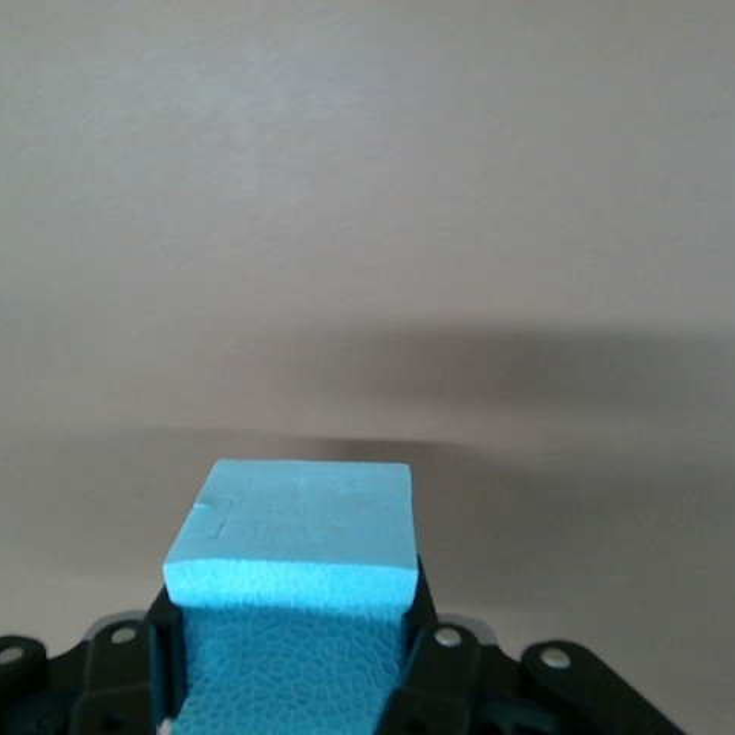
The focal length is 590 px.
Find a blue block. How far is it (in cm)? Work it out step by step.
Position in the image: (290, 570)
Opposite edges: (170, 597), (412, 597)
Size in pixels = 412 - 170 = 242 px
Actual size ≈ 5.4 cm
Depth = focal length * actual size / size in pixels = 590 * 5.4 / 242 = 13.2 cm
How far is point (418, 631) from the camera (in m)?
0.12
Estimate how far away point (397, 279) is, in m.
0.23
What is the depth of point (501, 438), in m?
0.24
